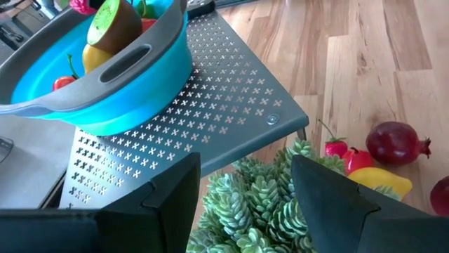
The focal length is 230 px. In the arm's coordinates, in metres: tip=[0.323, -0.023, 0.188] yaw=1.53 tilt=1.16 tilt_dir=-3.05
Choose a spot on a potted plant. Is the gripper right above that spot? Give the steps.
Potted plant: pixel (266, 210)
Spot straight below the gripper: (263, 211)
Error right in the image ≈ 0.002 m
Error up in the image ≈ 0.001 m
Image right, in the arm's axes = (cos(yaw), sin(yaw)) = (cos(1.53), sin(1.53)) = (0.041, 0.999)
Image up, in the arm's axes = (-sin(yaw), cos(yaw)) = (-0.999, 0.041)
Move = error right * image right + error up * image up = 0.002 * (0.041, 0.999) + 0.001 * (-0.999, 0.041) = (-0.001, 0.002) m
New position = tip + move = (0.323, -0.023) + (-0.001, 0.002) = (0.322, -0.021) m
Distance to move = sqrt((-0.001)^2 + 0.002^2) = 0.002 m
Lined up (within 0.02 m)? 0.002 < 0.02, so yes
